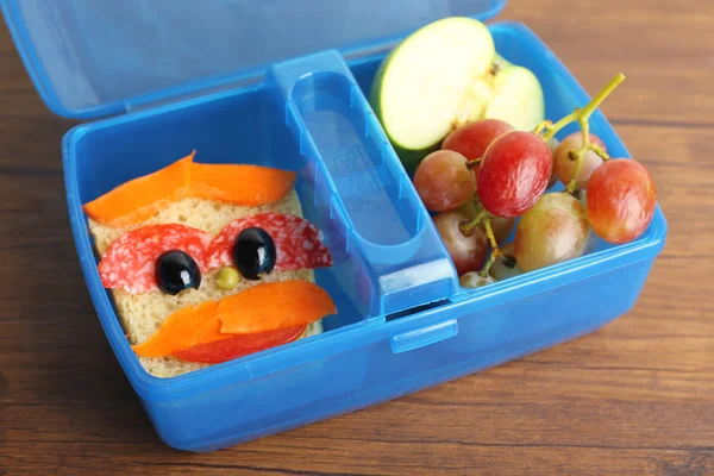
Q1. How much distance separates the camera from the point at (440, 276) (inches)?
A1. 17.2 inches.

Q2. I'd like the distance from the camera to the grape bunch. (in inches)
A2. 17.7 inches.

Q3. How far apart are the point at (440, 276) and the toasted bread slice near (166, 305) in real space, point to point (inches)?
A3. 4.2 inches.

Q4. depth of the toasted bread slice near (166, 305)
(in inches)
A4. 18.7 inches.

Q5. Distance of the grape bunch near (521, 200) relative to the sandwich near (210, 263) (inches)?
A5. 4.8 inches.

